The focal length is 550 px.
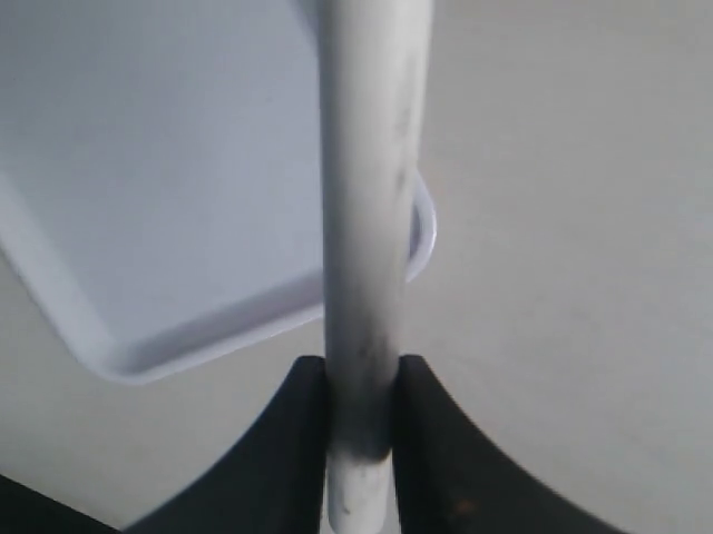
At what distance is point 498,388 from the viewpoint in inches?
9.72

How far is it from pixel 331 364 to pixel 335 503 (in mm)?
34

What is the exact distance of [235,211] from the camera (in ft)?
0.795

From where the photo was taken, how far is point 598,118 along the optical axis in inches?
8.04

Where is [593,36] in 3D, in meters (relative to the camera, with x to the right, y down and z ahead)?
(0.085, -0.075, 0.198)

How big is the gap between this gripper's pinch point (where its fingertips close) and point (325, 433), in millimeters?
19

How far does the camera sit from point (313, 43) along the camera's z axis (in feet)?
0.707

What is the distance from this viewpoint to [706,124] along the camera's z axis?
19.8 cm

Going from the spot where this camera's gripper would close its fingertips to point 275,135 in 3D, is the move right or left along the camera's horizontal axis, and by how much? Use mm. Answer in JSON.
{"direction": "left", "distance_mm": 35}

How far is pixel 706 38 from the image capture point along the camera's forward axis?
7.54 inches

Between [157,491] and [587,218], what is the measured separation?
0.268 meters

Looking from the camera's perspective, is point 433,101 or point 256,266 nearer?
point 433,101

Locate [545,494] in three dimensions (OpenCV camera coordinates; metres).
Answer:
(0.024, 0.031, 0.069)

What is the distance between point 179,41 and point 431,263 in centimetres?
13.8

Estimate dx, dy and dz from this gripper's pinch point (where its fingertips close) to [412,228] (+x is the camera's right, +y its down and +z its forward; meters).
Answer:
(0.022, -0.040, 0.105)

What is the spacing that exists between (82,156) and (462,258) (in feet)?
0.572

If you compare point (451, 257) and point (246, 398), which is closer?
point (451, 257)

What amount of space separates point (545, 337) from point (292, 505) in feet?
0.624

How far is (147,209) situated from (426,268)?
0.128 m

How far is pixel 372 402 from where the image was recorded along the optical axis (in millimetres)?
105

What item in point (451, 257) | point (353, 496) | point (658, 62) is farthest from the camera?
point (451, 257)

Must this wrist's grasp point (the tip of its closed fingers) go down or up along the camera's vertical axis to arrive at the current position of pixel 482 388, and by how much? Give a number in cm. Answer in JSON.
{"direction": "down", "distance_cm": 3.1}

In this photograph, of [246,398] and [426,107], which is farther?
[246,398]

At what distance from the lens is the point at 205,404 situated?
282mm

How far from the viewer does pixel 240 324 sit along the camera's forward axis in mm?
256

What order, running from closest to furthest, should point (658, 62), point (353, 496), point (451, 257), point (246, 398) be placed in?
point (353, 496) < point (658, 62) < point (451, 257) < point (246, 398)

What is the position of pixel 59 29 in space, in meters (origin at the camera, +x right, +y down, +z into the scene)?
(-0.124, -0.091, 0.233)
